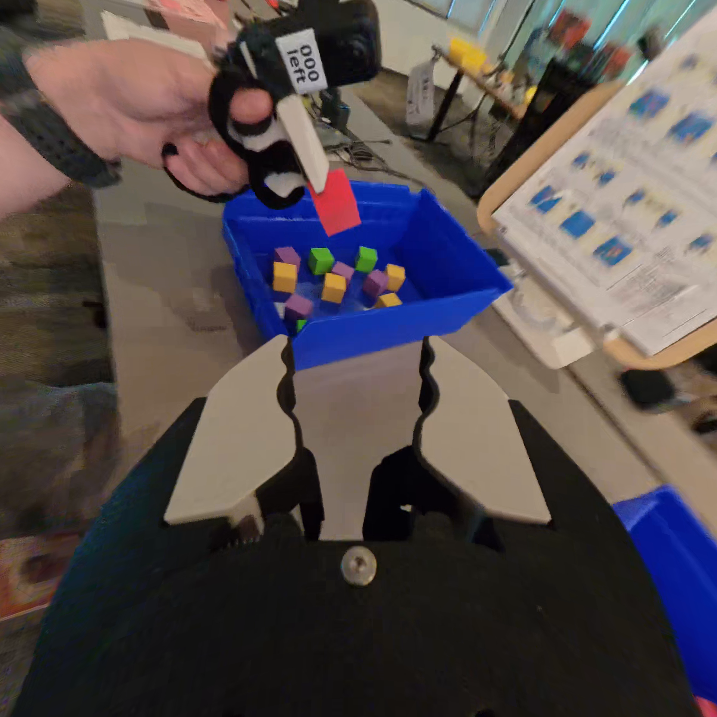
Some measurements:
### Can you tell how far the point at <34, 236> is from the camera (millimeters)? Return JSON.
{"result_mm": 1118}

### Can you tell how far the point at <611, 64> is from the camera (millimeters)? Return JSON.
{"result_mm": 4518}

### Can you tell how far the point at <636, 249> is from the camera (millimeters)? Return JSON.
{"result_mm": 376}

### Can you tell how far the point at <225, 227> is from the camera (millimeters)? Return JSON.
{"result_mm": 343}

